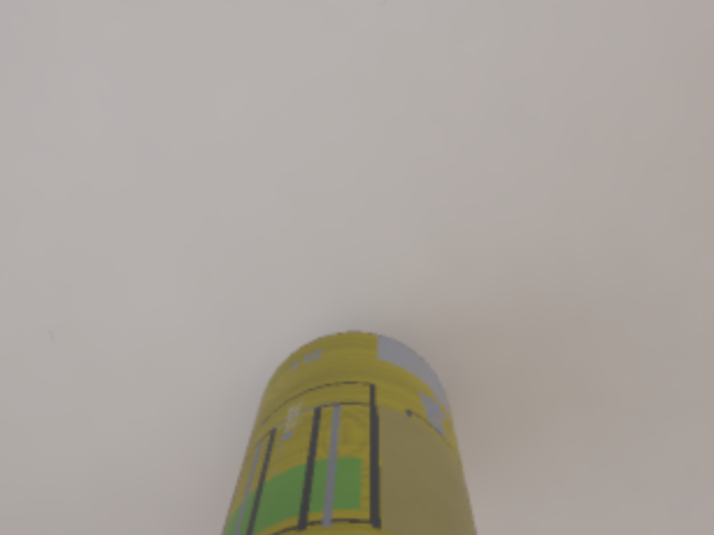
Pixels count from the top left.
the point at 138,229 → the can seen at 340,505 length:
12.5 centimetres
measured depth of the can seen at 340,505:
17.0 centimetres
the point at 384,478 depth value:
18.3 centimetres
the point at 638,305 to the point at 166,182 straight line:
13.0 centimetres
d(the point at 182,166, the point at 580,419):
12.8 centimetres
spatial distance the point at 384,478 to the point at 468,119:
11.3 centimetres
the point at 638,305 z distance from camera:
27.4 centimetres
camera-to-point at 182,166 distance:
26.7 centimetres
